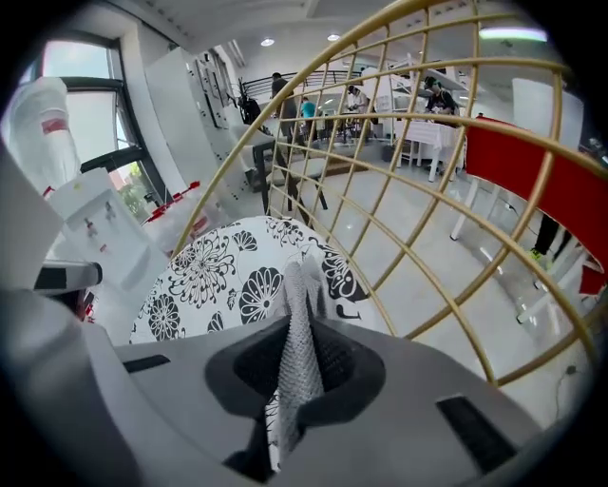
The distance from the camera to the spot at pixel column 344, row 138 is 2983 millimeters.
The cloth located at column 302, row 305 lies at roughly 100 millimeters from the camera.
Of the spot at pixel column 367, row 258 and the spot at pixel column 328, row 124, the one farther from the camera is the spot at pixel column 328, row 124.
From the viewpoint of this photo, the spot at pixel column 392, row 224 is 964 millimeters away.
The cloth located at column 302, row 305 and the spot at pixel column 404, row 239 are 1007 millimeters apart.
